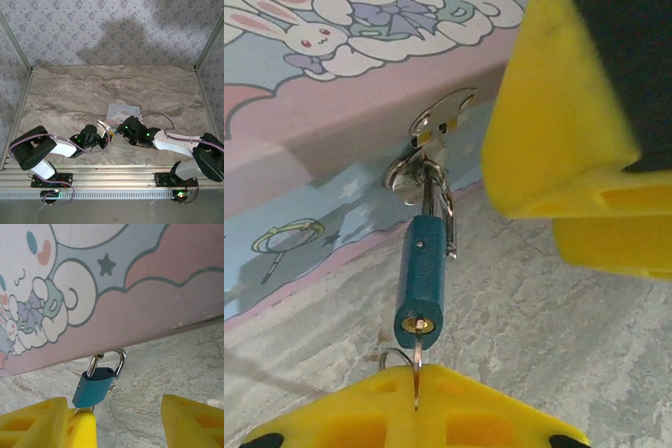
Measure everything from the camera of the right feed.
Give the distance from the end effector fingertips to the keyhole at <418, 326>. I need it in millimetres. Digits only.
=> 14
